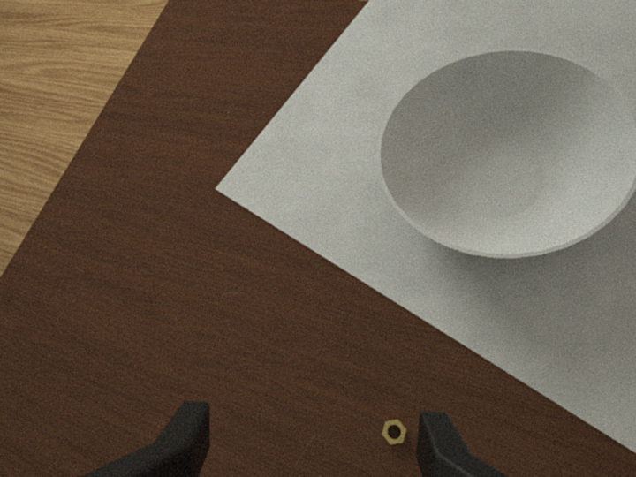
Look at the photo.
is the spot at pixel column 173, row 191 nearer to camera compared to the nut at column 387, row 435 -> No.
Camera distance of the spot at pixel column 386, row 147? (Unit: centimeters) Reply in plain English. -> The camera is 39.4 centimeters from the spot at pixel column 386, row 147.
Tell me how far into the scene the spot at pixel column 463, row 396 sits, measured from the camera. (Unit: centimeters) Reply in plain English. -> The spot at pixel column 463, row 396 sits about 34.5 centimeters away.
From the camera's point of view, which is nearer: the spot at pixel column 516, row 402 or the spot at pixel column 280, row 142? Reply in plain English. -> The spot at pixel column 516, row 402.
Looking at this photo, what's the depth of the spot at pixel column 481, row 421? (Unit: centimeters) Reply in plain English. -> Somewhere near 33.5 centimeters.
